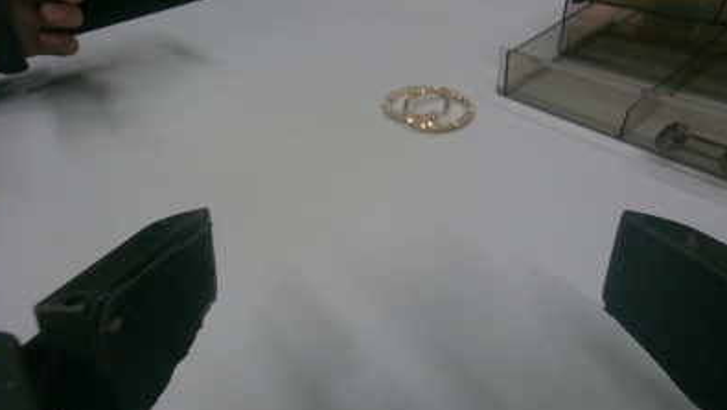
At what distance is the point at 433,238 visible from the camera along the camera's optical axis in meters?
0.175

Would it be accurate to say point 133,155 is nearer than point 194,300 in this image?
No

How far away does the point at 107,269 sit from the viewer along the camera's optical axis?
6.4 centimetres

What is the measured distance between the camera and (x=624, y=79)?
9.73 inches

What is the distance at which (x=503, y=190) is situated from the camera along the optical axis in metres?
0.191

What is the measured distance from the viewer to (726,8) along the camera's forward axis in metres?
0.200

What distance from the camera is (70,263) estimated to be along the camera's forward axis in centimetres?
19.2

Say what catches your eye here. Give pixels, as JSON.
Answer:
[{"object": "drawer", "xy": [641, 87]}]

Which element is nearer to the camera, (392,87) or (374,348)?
(374,348)

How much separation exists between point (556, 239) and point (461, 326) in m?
0.058

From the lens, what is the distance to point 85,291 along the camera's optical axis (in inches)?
2.29

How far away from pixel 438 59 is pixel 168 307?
28.0cm

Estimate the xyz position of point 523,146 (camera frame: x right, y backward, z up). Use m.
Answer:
(0.086, -0.213, 0.032)

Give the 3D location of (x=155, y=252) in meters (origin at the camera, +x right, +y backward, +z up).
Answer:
(-0.036, -0.069, -0.008)

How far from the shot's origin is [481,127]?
23.0 centimetres

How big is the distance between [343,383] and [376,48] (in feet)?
0.902

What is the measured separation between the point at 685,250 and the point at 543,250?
0.310 feet

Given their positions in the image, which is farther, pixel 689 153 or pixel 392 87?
pixel 392 87
